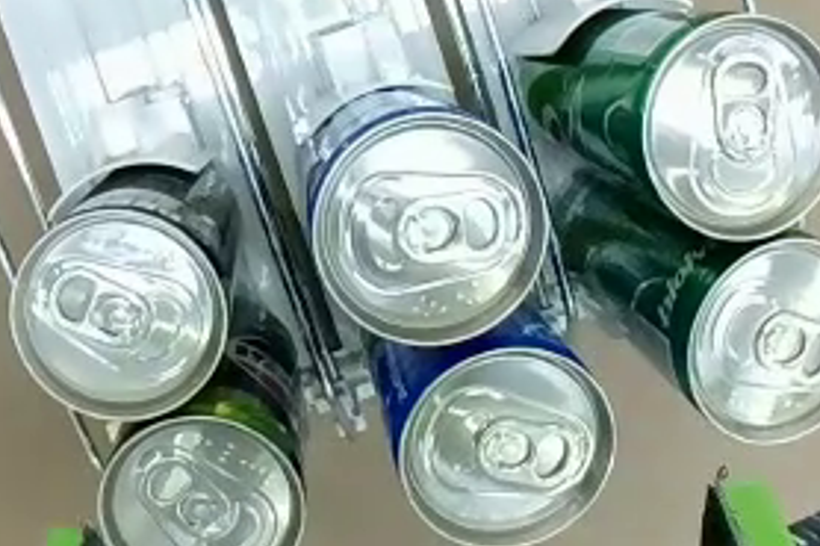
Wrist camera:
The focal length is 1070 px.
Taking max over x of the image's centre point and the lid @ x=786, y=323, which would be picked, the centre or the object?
The object
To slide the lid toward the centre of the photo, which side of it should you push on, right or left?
Right
